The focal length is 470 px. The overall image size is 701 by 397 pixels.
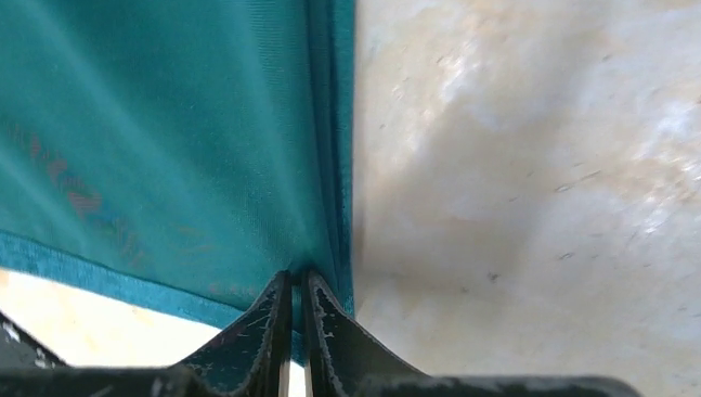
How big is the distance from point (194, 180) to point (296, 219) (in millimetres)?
41

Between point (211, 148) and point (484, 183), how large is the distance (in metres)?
0.09

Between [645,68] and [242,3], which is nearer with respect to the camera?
[645,68]

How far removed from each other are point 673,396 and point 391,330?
0.237 ft

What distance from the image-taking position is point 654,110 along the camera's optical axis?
0.344ft

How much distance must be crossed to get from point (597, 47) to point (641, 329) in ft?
0.22

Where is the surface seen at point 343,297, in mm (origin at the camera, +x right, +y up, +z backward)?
(-2, -31, -147)

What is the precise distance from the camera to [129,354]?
8.05 inches

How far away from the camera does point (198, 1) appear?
13.6 cm

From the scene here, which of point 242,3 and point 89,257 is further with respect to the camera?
point 89,257

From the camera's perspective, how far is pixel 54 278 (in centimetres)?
21.1

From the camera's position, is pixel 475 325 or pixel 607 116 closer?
pixel 607 116

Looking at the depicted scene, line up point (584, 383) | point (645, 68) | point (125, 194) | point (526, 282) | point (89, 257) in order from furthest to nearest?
point (89, 257) > point (125, 194) > point (526, 282) > point (645, 68) > point (584, 383)

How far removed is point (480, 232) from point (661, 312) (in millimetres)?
45

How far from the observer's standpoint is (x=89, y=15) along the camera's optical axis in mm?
154

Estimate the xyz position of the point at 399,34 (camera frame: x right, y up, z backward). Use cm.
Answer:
(1.2, 4.1, -12.0)

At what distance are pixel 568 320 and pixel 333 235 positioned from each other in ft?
0.22

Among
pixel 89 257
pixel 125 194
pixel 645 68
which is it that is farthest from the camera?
pixel 89 257

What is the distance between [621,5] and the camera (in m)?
0.10

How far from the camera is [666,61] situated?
0.334 feet

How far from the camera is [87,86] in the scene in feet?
0.54

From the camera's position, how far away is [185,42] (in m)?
0.14

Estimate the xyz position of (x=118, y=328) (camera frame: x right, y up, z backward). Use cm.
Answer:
(-10.5, -5.9, -20.2)
